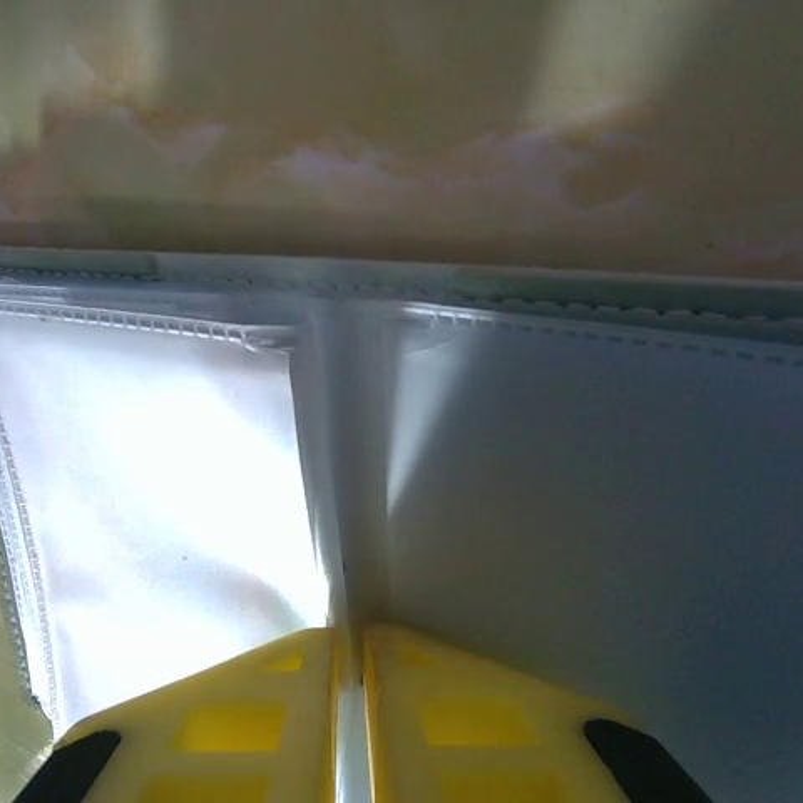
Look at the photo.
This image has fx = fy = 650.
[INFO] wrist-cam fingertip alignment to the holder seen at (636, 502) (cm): 2.9 right / 3.4 up
